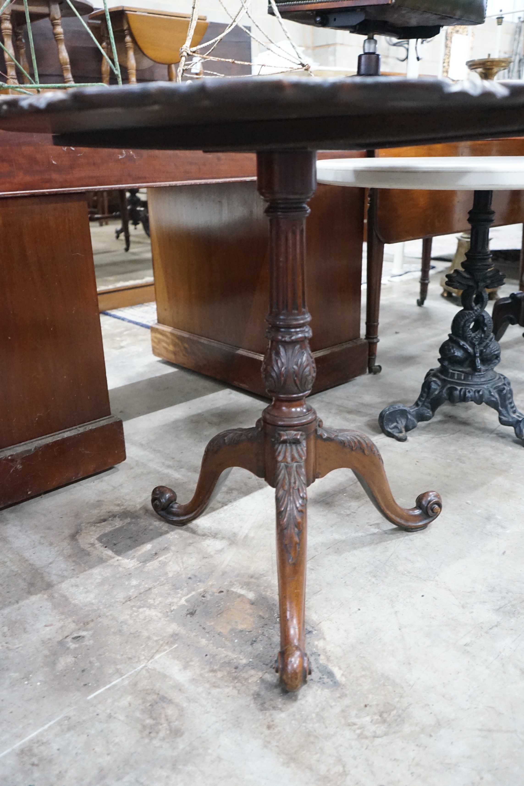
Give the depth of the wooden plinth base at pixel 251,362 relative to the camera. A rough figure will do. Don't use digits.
two hundred forty-five centimetres
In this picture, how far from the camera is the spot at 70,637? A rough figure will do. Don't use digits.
one hundred fifty-seven centimetres
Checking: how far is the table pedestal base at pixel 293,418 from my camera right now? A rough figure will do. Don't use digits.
one hundred fifty-eight centimetres
